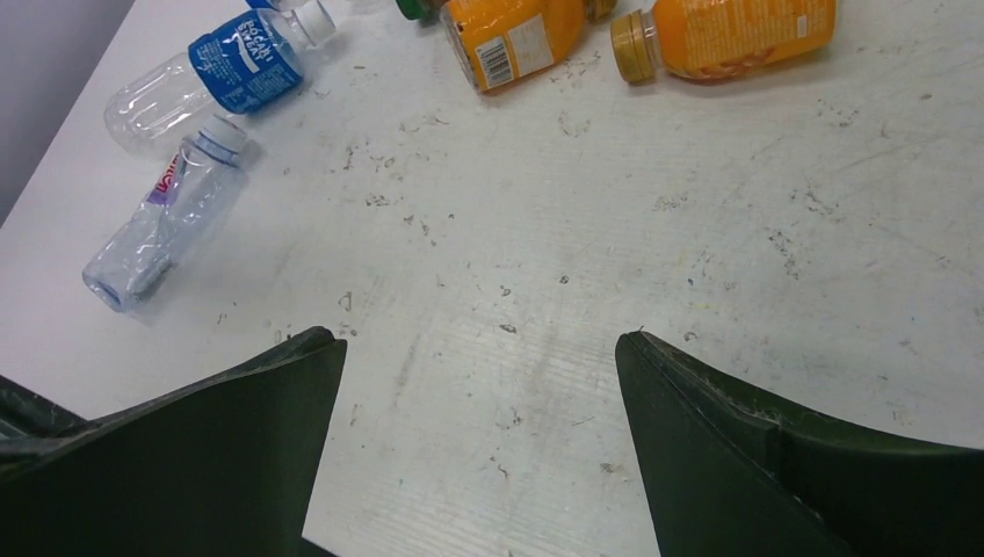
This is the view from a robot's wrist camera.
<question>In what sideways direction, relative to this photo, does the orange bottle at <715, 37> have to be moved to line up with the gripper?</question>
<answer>Left.</answer>
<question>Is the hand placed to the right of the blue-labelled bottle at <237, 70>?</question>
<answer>Yes.</answer>
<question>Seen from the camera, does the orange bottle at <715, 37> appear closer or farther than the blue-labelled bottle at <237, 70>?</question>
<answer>Closer.</answer>
